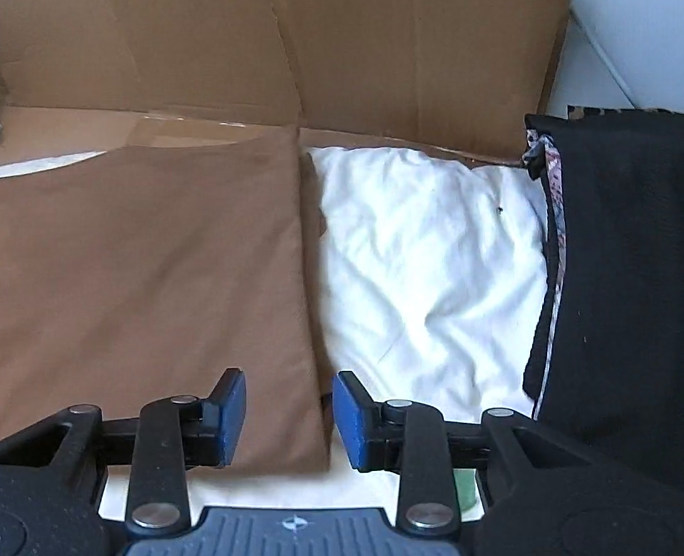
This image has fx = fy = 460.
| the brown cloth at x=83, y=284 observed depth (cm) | 36.8 |
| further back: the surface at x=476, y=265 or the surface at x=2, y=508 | surface at x=476, y=265 |
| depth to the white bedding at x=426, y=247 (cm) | 37.4 |
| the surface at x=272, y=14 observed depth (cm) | 36.9 |
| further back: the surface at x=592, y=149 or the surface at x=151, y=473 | surface at x=592, y=149 |
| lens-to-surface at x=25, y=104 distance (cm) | 58.7 |
